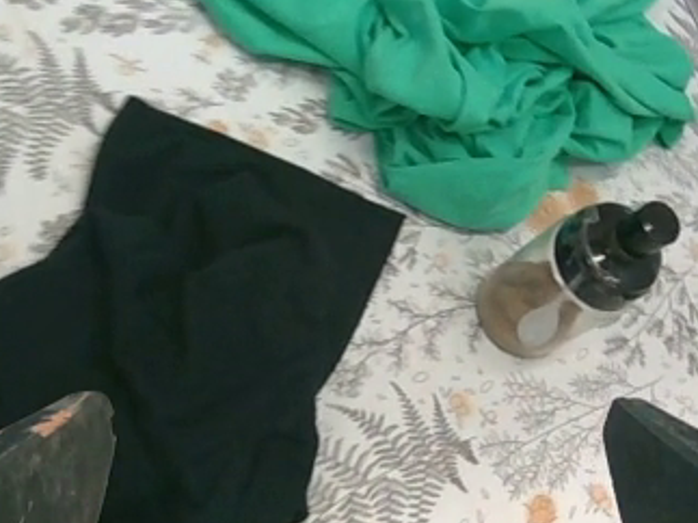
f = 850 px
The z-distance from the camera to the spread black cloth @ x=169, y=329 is 40.8 cm.
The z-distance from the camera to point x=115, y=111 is 51.1 cm.
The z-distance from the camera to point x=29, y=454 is 11.5 cm.
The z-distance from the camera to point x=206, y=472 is 37.3 cm.
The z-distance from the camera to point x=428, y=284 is 53.9 cm.
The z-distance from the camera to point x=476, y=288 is 55.1 cm.
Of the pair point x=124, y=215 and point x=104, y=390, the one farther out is point x=124, y=215.
